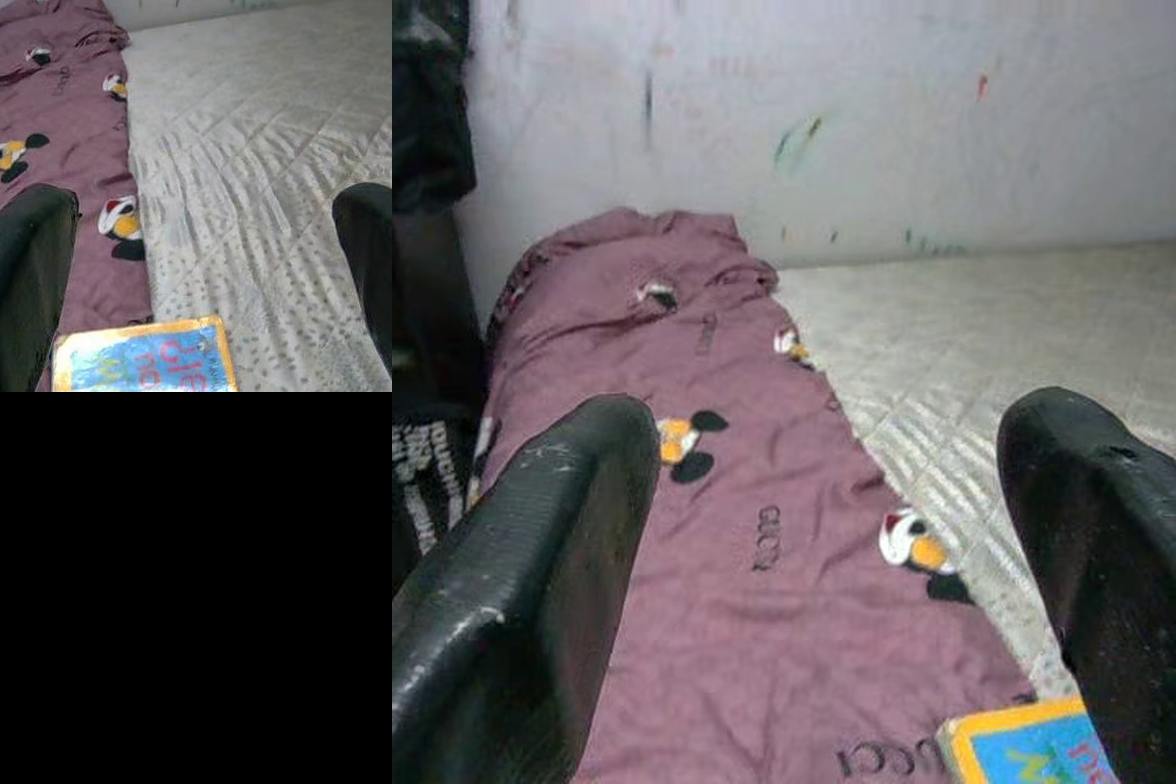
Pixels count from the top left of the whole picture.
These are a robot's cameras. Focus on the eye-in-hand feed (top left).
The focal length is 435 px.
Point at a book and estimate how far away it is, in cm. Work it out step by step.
Pixel: (146, 388)
Opposite edges: (52, 373), (233, 373)
Size in pixels = 233 - 52 = 181 px
Real size ~ 18.6 cm
Depth = focal length * real size / size in pixels = 435 * 18.6 / 181 = 44.7 cm
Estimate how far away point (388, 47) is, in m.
1.097
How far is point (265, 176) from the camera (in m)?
0.726
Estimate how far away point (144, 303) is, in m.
0.534
